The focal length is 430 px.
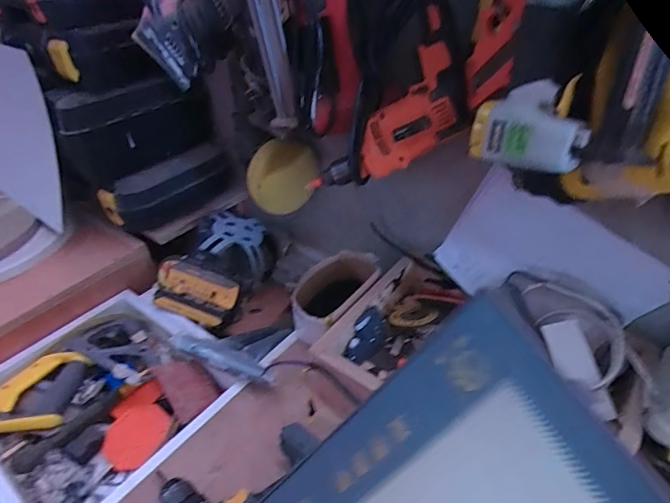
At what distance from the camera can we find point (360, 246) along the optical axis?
2.830 ft

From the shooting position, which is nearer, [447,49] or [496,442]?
[496,442]

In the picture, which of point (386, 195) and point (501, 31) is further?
point (386, 195)

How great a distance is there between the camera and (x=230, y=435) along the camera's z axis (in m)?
0.629

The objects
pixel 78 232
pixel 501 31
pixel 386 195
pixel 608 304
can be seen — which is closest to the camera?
pixel 501 31

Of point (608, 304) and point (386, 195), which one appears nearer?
point (608, 304)

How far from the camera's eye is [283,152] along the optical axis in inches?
29.69

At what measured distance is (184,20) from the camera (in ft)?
2.180

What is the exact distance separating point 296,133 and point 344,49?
159 millimetres

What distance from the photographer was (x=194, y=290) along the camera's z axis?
34.09 inches

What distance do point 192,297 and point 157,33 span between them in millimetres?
470

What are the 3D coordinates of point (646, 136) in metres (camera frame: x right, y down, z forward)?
(0.281, -0.104, 0.392)

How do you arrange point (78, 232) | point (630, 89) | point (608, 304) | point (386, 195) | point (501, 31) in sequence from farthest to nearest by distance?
point (78, 232) → point (386, 195) → point (608, 304) → point (501, 31) → point (630, 89)

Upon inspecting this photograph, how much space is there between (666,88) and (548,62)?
0.386 ft

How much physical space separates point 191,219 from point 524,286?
0.672 m

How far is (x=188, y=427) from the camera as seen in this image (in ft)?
2.167

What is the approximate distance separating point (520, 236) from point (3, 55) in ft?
2.990

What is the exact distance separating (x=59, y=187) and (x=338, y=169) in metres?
0.767

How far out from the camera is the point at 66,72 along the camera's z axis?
2.494ft

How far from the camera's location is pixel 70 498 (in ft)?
2.087

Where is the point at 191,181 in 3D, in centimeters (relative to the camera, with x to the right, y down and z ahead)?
(-31.3, -15.3, 94.4)

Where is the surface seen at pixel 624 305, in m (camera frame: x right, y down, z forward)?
(0.416, 0.078, 0.623)

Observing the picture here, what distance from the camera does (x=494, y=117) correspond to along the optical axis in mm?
467
